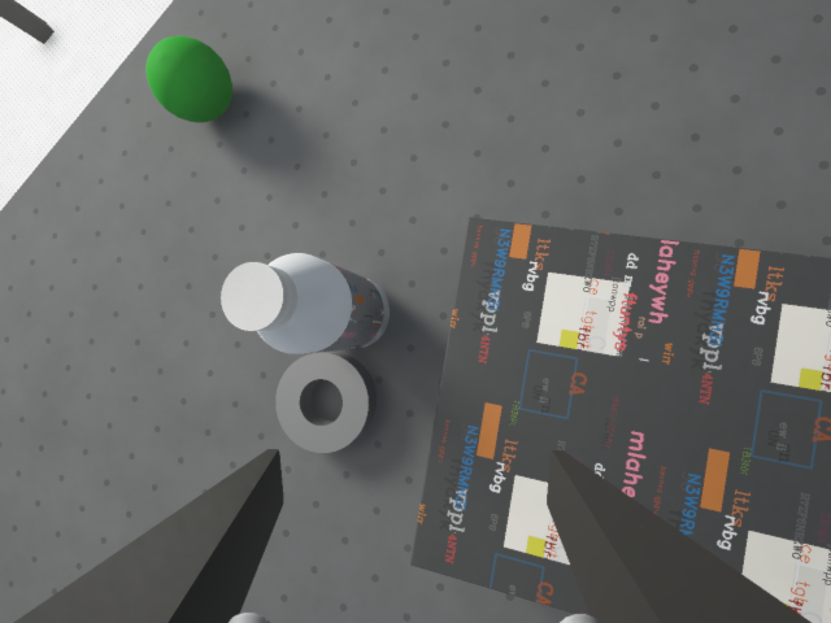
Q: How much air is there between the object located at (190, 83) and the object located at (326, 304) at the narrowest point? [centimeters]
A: 16 cm
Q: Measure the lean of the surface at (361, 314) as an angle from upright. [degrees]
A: 0°
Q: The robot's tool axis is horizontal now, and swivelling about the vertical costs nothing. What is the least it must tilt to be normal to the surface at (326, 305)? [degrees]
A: 28°
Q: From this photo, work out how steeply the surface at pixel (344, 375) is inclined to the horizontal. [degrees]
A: 0°
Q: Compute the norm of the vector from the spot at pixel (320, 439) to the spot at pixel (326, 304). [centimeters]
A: 12 cm
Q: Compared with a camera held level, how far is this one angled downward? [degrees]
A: 78°
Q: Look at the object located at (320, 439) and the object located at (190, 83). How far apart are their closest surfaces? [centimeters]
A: 20 cm
